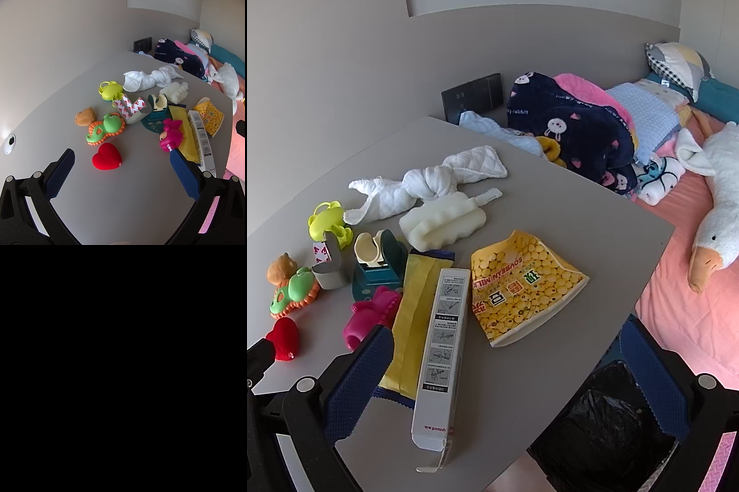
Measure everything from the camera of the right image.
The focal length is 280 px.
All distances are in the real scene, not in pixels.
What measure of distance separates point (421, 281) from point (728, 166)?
93.8 cm

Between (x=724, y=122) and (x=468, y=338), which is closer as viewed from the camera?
(x=468, y=338)

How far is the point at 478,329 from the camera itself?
228 millimetres

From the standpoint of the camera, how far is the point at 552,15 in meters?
0.561

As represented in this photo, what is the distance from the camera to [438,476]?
0.490ft

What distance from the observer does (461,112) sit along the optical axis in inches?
22.36

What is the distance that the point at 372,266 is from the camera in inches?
9.86

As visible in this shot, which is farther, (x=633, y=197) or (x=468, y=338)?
(x=633, y=197)

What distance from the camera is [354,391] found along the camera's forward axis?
7.2 cm

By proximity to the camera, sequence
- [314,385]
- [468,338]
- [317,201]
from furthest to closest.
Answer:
[317,201] → [468,338] → [314,385]

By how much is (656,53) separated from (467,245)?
1659 millimetres

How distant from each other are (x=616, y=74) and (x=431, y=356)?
1338 mm

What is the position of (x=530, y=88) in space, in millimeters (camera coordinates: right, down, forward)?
(81, -352, 541)

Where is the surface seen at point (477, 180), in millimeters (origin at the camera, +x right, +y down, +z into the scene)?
(-20, -84, 346)

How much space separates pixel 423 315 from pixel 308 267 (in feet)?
0.617

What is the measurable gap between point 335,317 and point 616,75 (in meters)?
1.375

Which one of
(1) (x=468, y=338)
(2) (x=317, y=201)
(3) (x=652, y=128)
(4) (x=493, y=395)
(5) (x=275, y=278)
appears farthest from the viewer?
(3) (x=652, y=128)

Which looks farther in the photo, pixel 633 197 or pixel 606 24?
pixel 606 24

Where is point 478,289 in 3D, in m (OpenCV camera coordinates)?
(-0.012, 0.035, 0.226)

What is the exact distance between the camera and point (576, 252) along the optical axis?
0.886 ft

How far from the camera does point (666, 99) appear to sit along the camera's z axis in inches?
39.15

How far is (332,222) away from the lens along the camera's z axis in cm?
29.4

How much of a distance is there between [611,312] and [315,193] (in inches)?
18.05
